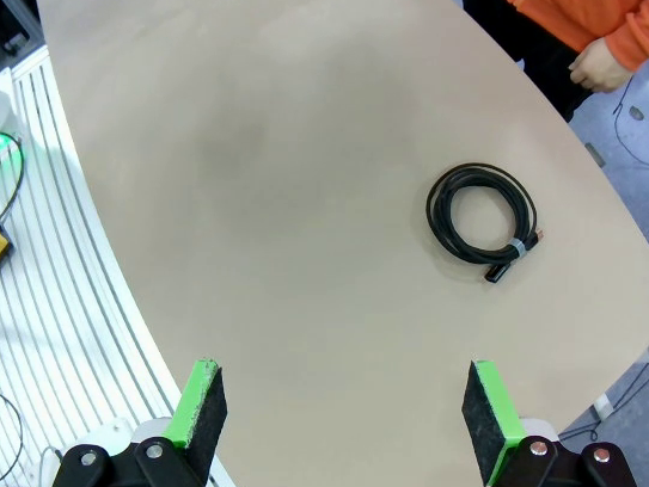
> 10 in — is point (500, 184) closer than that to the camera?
No.
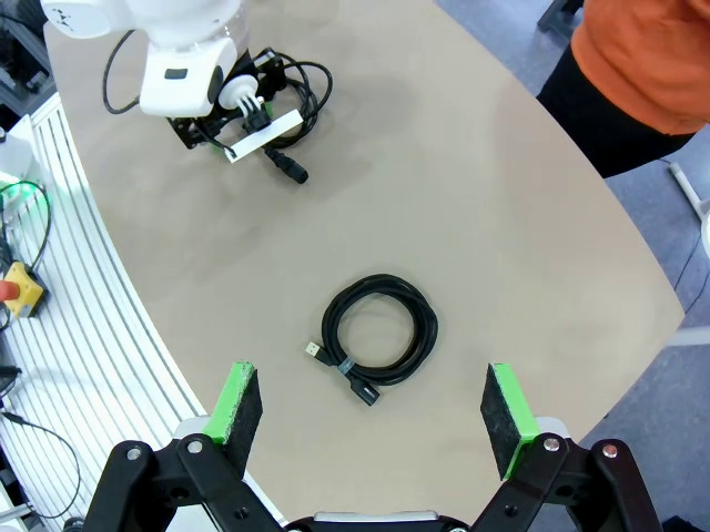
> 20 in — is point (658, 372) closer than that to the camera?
No.
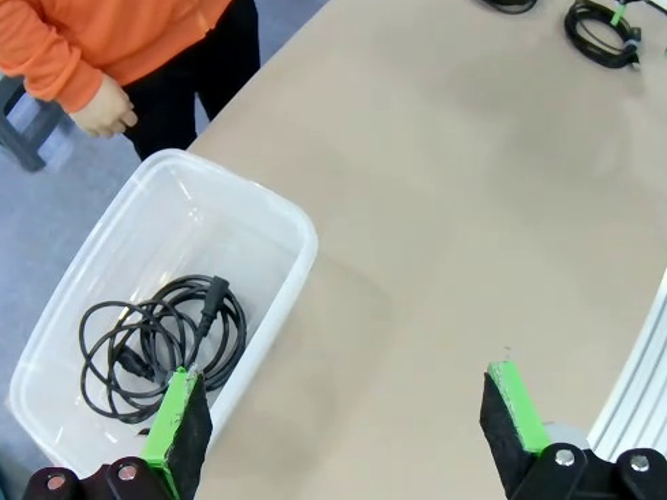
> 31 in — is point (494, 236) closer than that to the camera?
Yes.
